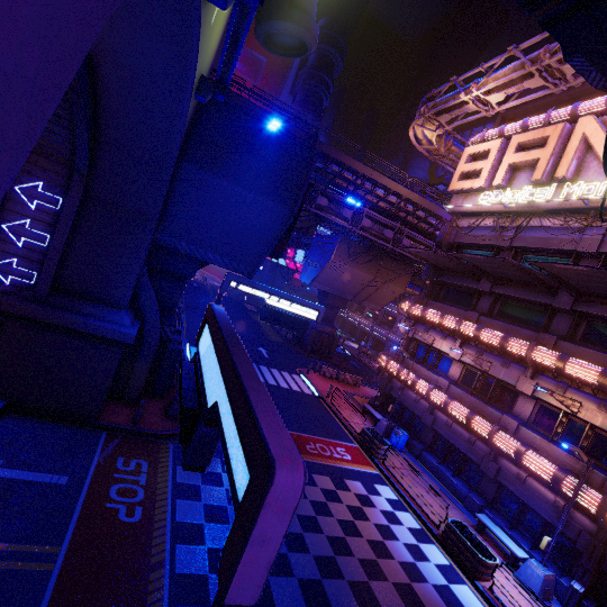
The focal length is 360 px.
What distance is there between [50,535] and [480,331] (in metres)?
21.1

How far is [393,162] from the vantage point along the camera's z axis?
245ft

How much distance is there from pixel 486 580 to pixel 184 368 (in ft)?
51.0

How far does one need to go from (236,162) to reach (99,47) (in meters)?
5.97

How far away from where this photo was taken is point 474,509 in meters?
18.9

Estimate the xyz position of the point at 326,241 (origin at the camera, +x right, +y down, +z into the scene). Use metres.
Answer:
(2.57, -7.02, 40.45)

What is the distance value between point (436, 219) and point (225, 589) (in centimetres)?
3726

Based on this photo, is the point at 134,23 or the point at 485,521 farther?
the point at 485,521

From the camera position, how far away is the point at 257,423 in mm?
2888

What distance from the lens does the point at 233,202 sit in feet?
48.9

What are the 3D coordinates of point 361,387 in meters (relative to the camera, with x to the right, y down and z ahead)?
(5.76, 8.38, 36.11)

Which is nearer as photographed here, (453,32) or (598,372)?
(598,372)

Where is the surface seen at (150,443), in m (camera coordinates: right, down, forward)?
(-6.22, 5.67, 14.61)

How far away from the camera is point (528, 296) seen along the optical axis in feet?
66.1

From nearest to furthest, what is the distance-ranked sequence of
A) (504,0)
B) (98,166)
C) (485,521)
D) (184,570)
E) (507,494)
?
(184,570)
(98,166)
(485,521)
(507,494)
(504,0)

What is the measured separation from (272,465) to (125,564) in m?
10.00

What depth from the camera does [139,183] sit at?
13042mm

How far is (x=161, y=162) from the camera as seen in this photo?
12462 millimetres

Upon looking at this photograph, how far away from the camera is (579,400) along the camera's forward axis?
53.7ft

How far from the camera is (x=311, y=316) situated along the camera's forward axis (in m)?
18.2

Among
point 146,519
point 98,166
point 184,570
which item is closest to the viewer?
point 184,570

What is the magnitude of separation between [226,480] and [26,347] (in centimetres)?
892

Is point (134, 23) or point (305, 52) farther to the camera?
point (305, 52)
